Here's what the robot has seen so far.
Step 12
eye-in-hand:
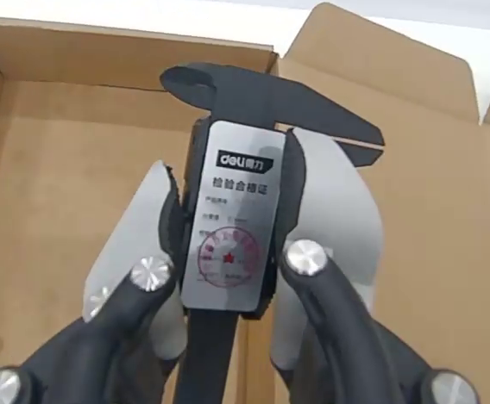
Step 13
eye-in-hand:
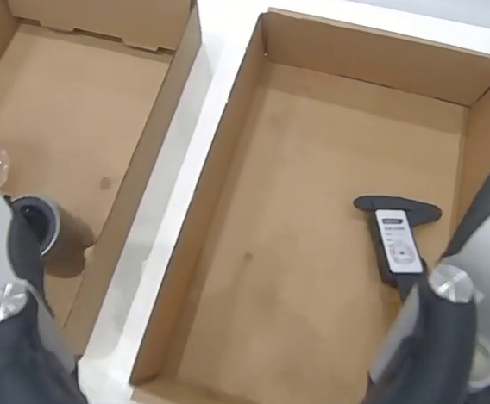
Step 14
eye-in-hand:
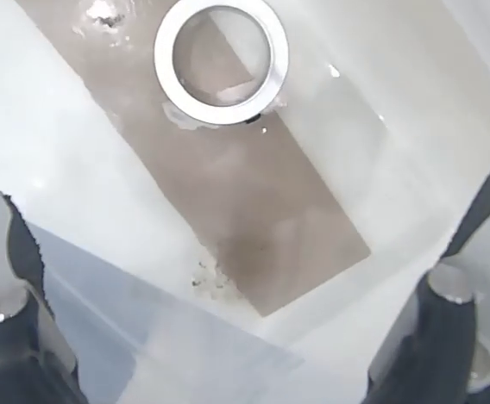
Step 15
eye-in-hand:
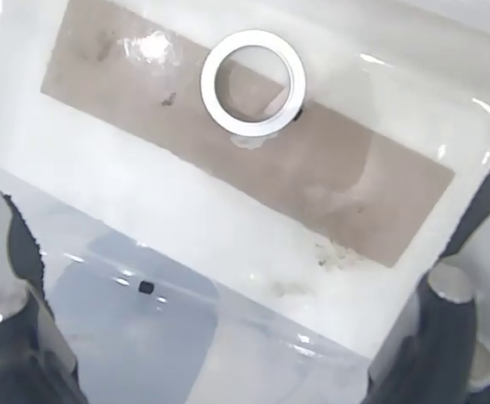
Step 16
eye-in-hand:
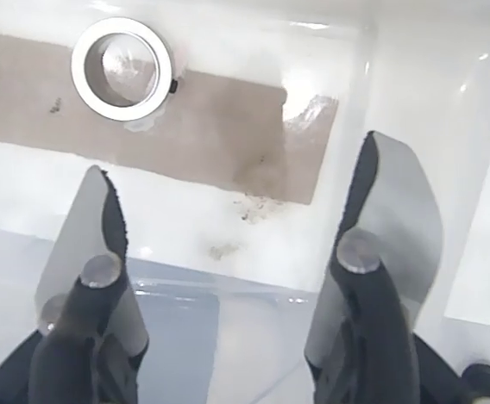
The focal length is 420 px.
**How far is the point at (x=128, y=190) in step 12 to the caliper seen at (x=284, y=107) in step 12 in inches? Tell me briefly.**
Roughly 8.2 inches in a straight line.

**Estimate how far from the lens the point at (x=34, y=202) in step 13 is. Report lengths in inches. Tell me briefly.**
About 11.4 inches from the camera.

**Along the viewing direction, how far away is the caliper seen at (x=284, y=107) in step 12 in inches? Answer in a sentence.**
The caliper seen at (x=284, y=107) in step 12 sits about 4.7 inches away.

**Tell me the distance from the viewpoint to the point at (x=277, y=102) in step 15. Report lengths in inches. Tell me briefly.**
Approximately 8.1 inches.

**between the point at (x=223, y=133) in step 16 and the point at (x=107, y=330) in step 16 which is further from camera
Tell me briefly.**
The point at (x=223, y=133) in step 16 lies farther out.

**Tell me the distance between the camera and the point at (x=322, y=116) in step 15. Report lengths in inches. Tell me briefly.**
I'd say 8.2 inches.

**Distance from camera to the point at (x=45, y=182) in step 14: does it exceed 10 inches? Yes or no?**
No

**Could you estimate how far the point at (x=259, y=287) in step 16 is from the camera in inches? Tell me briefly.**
It's roughly 10.2 inches from the lens.

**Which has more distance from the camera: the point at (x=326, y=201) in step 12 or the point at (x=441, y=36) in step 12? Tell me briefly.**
The point at (x=441, y=36) in step 12, it's more distant.

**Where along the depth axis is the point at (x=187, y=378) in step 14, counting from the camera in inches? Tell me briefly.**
8.7 inches.

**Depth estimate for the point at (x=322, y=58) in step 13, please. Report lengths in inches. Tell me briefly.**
15.1 inches or so.

